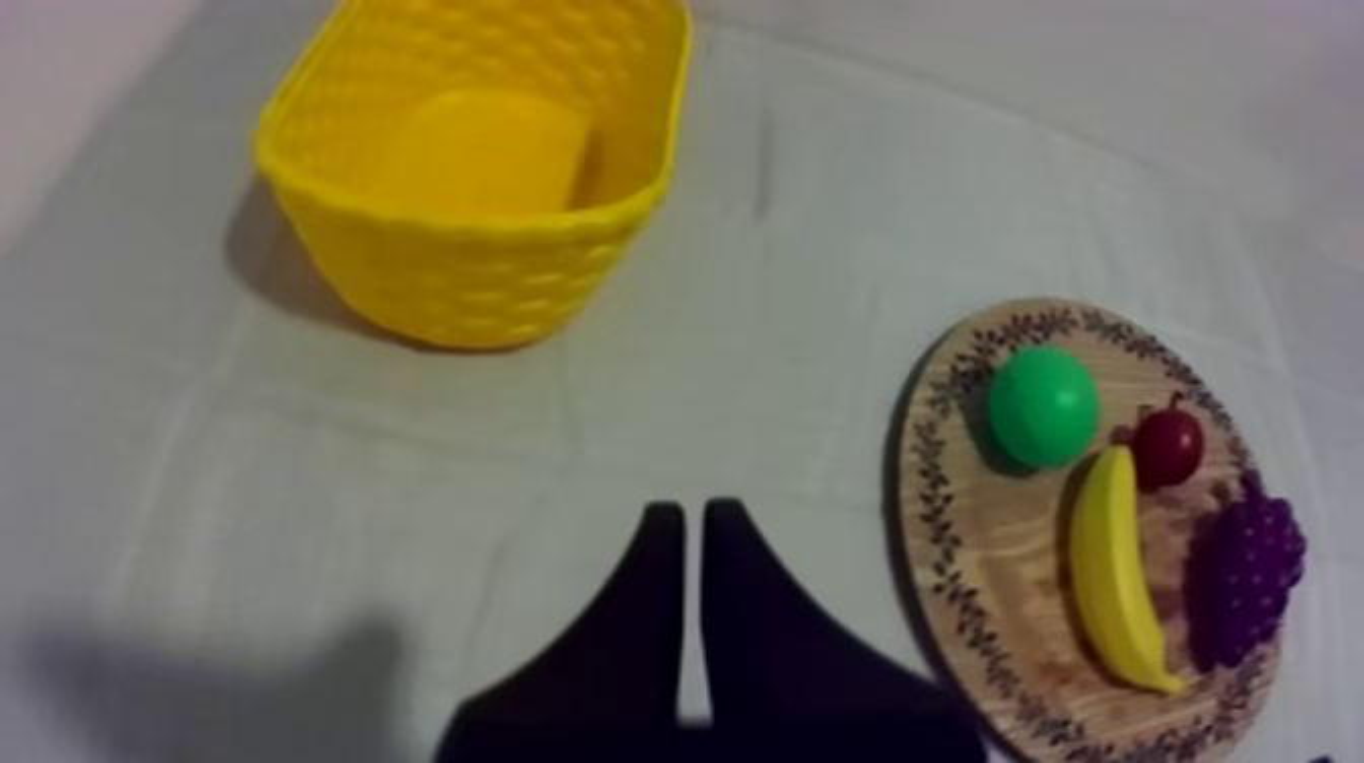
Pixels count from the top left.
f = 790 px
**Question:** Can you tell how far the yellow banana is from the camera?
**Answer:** 36.4cm.

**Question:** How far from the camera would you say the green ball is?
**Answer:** 38.9cm.

